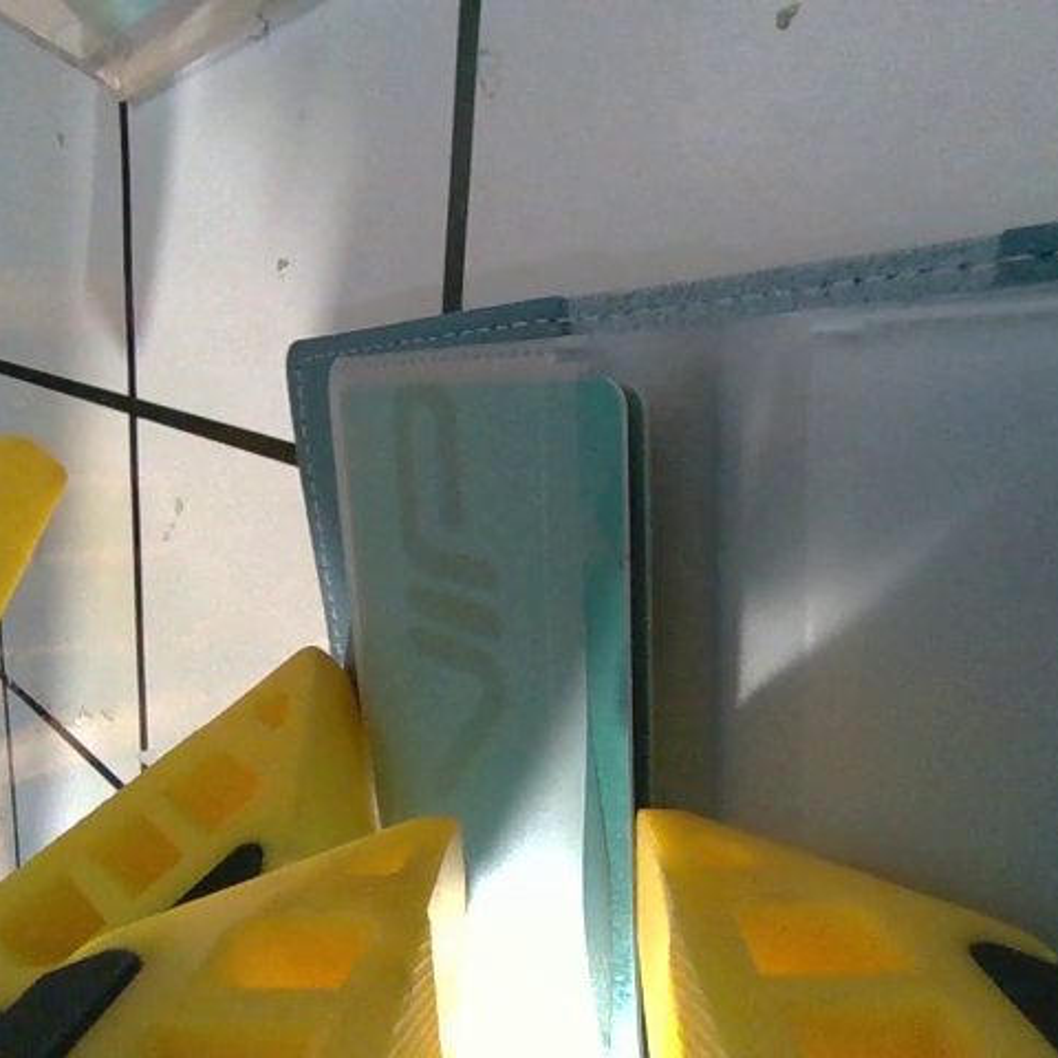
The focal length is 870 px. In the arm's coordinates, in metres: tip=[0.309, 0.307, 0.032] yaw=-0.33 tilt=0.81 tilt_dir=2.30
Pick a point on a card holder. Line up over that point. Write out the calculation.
Card holder: at (924, 554)
Spot straight below the gripper: (597, 831)
Error right in the image ~ 0.032 m
Error up in the image ~ 0.033 m
Image right, in the arm's axes = (cos(yaw), sin(yaw)) = (cos(-0.33), sin(-0.33)) = (0.946, -0.324)
Image up, in the arm's axes = (-sin(yaw), cos(yaw)) = (0.324, 0.946)
Move = error right * image right + error up * image up = 0.032 * (0.946, -0.324) + 0.033 * (0.324, 0.946) = (0.041, 0.021) m
Goal = tip + move = (0.309, 0.307) + (0.041, 0.021) = (0.350, 0.328) m
Distance to move = sqrt(0.041**2 + 0.021**2) = 0.046 m
Lined up before the move (within 0.02 m)? 0.046 >= 0.02, so no
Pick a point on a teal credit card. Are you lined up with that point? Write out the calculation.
Teal credit card: at (486, 620)
Spot straight below the gripper: (597, 831)
Error right in the image ~ -0.015 m
Error up in the image ~ 0.023 m
Image right, in the arm's axes = (cos(yaw), sin(yaw)) = (cos(-0.33), sin(-0.33)) = (0.946, -0.324)
Image up, in the arm's axes = (-sin(yaw), cos(yaw)) = (0.324, 0.946)
Move = error right * image right + error up * image up = -0.015 * (0.946, -0.324) + 0.023 * (0.324, 0.946) = (-0.007, 0.027) m
Goal = tip + move = (0.309, 0.307) + (-0.007, 0.027) = (0.302, 0.334) m
Distance to move = sqrt((-0.007)**2 + 0.027**2) = 0.028 m
Lined up (within 0.02 m)? 0.028 >= 0.02, so no
